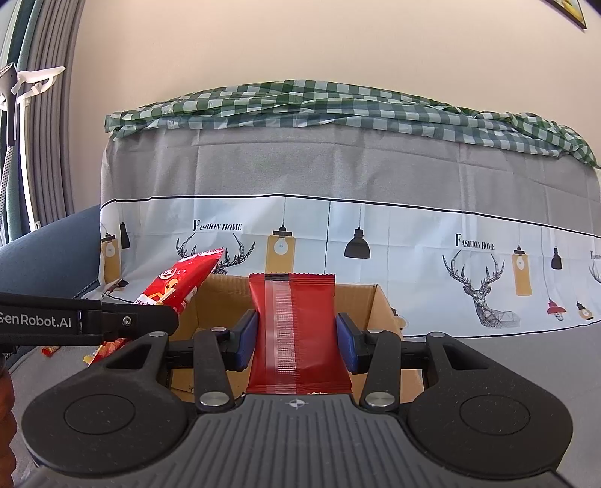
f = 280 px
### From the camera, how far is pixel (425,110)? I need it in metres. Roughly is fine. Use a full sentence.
The z-distance from the camera to pixel (425,110) is 0.56 metres.

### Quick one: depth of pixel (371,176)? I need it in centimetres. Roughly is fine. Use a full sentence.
The estimated depth of pixel (371,176) from the camera is 59 centimetres.

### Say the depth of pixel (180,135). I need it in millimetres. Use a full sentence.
The distance between the lens and pixel (180,135) is 597 millimetres.

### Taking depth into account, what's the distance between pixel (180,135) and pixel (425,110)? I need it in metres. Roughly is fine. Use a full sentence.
In the real scene, pixel (180,135) and pixel (425,110) are separated by 0.59 metres, point to point.

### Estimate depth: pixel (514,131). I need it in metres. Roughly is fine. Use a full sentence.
Looking through the camera, pixel (514,131) is about 0.56 metres away.

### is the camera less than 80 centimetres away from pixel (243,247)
Yes

